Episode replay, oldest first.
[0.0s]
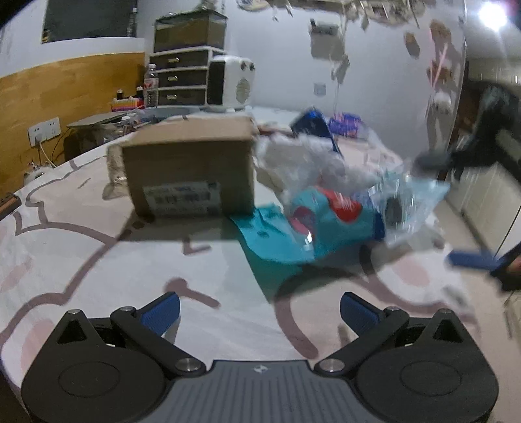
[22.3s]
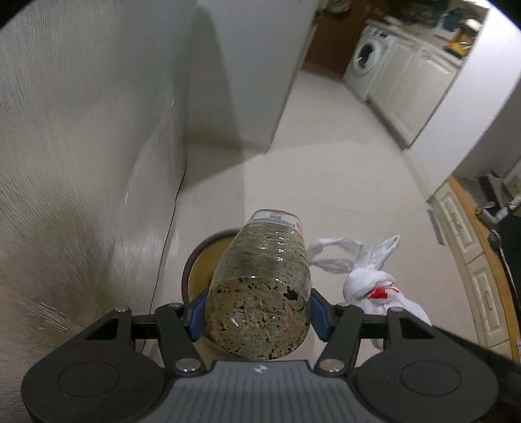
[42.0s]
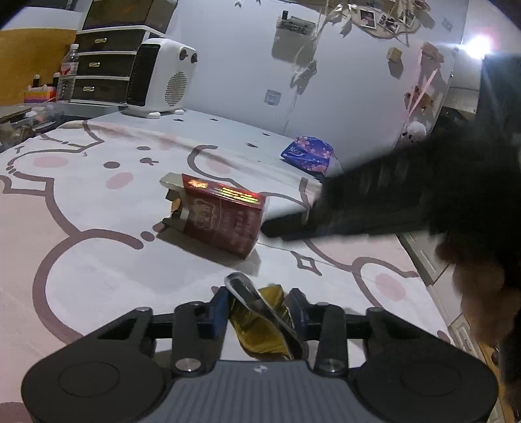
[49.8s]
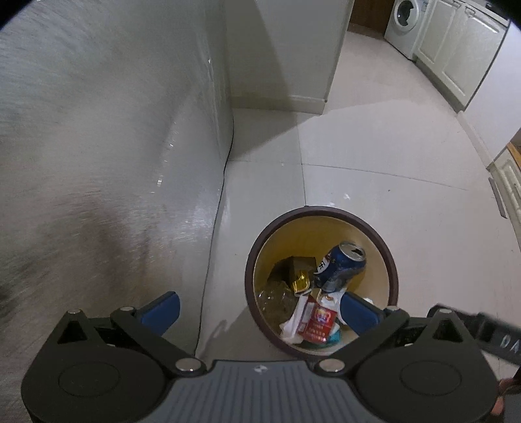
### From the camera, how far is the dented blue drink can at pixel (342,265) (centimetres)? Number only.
40.4

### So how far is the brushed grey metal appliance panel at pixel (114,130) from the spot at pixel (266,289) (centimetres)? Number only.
34.9

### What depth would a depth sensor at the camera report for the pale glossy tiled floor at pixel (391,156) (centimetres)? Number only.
82.3

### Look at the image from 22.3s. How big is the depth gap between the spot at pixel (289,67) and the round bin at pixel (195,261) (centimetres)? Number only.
30.7

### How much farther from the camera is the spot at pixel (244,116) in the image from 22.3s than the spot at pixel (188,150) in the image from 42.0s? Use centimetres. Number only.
55.4

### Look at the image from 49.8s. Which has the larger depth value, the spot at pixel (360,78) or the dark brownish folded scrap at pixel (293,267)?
spot at pixel (360,78)

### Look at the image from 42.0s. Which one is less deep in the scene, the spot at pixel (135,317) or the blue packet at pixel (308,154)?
spot at pixel (135,317)

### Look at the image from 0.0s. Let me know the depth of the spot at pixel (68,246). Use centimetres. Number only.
18.9

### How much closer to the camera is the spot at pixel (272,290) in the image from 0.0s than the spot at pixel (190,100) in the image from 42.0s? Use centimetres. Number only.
63.0

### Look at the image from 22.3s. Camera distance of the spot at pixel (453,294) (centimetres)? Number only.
91.3

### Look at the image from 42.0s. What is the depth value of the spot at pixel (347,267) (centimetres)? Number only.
25.2

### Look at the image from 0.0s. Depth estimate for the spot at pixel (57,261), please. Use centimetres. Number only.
17.0

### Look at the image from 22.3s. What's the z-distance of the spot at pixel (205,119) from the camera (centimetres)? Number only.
91.5

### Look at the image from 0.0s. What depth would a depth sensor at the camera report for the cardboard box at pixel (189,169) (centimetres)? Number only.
20.9

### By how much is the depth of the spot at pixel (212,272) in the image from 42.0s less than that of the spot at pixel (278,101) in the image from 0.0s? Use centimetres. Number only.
84.3

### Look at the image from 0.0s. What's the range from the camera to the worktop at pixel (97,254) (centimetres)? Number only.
18.6

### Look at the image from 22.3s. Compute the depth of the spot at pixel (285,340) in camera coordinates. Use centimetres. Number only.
11.1

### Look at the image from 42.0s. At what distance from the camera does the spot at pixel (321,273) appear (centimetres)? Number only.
22.9

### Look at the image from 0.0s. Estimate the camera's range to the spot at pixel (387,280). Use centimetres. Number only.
19.3

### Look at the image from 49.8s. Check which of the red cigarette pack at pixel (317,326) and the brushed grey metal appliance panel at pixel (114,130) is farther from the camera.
red cigarette pack

